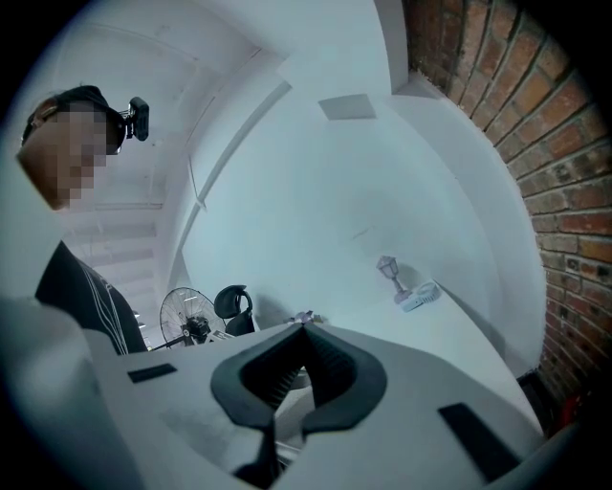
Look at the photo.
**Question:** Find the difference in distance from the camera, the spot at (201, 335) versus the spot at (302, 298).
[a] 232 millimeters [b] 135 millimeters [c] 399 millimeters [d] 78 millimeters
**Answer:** [a]

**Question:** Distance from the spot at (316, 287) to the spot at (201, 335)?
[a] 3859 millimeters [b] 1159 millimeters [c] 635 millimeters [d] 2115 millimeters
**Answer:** [b]

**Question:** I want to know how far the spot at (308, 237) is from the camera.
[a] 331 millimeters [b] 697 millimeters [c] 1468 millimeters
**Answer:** [b]

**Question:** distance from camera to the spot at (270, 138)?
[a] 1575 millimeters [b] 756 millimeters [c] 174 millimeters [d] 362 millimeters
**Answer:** [b]

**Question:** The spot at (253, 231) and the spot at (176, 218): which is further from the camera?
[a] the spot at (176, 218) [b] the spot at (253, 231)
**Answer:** [a]

